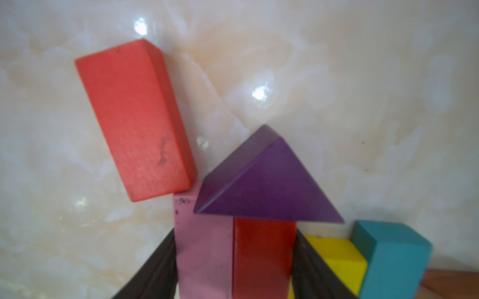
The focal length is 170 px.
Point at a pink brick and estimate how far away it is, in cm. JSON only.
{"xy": [203, 233], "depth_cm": 7.1}
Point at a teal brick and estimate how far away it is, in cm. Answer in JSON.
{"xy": [396, 250], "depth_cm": 8.3}
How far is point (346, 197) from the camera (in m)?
0.094
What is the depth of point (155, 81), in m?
0.063
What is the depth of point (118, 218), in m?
0.096
